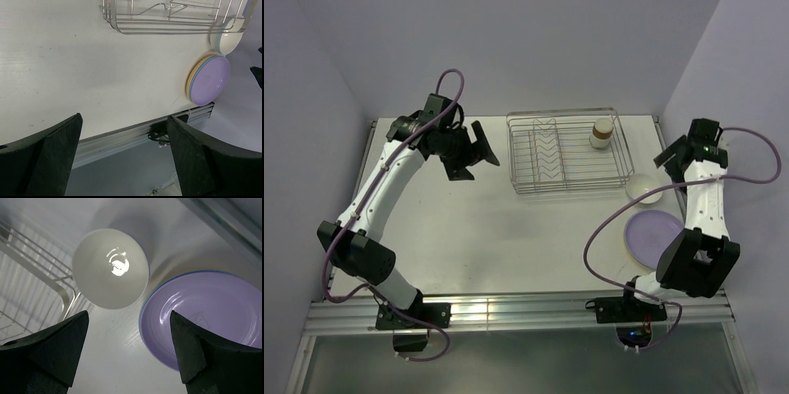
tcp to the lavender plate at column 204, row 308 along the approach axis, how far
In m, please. 0.069 m
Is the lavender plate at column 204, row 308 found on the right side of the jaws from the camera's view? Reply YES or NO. YES
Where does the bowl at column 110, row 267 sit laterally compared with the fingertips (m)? Left by 0.039 m
